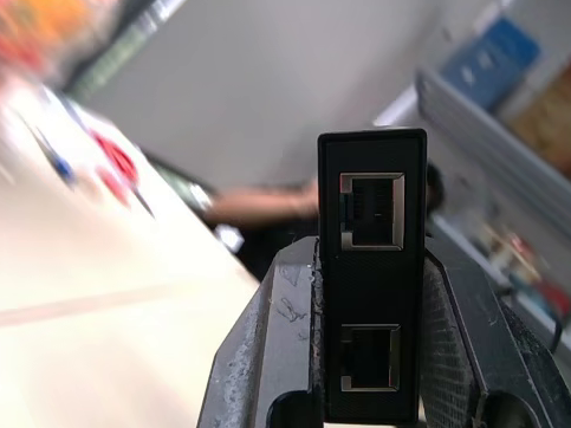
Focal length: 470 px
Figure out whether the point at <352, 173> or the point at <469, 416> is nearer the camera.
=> That's the point at <469, 416>.
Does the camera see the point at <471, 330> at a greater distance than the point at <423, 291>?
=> no
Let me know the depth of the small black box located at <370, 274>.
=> About 0.087 m from the camera.
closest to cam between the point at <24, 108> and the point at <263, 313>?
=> It's the point at <263, 313>.
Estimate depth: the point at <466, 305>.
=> Around 0.068 m.
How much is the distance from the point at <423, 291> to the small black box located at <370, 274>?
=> 0.010 m or so.
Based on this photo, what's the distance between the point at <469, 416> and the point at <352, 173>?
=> Straight line: 0.046 m.
